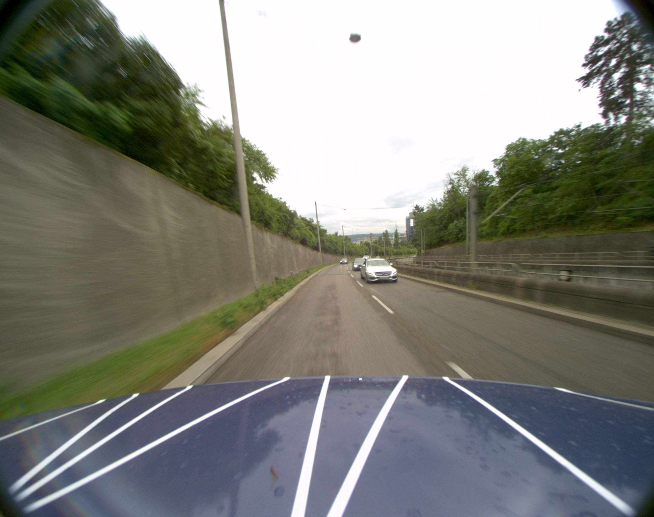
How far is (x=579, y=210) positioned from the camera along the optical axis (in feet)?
76.8

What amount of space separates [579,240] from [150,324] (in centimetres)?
3150

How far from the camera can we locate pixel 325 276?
20718 millimetres

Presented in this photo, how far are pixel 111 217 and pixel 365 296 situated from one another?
8.10 m

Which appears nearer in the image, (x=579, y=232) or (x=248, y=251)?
(x=248, y=251)

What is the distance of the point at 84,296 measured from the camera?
3.09 metres

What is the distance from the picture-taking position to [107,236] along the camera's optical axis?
3564 mm

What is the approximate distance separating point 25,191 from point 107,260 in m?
1.15

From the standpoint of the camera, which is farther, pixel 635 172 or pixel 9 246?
pixel 635 172

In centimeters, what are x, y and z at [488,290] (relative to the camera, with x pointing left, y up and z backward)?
(-548, -99, -784)

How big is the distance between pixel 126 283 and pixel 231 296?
3659 mm

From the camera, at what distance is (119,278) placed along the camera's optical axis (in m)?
3.65

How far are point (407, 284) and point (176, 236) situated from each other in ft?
36.9

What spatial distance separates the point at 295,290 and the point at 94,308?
8.37 m

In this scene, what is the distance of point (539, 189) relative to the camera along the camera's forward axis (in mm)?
31744

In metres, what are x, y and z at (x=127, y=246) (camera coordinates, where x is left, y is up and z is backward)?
(3.41, 0.25, -3.89)

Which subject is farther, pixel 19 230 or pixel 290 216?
pixel 290 216

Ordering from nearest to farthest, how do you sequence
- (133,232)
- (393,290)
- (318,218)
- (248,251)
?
(133,232), (248,251), (393,290), (318,218)

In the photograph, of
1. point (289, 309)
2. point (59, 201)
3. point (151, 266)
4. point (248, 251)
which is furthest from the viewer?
point (248, 251)

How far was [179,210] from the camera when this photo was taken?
5437mm

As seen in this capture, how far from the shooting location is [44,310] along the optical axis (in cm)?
264

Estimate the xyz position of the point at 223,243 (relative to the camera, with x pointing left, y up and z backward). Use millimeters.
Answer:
(3359, 546, -7340)

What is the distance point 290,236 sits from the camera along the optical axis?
26460 millimetres
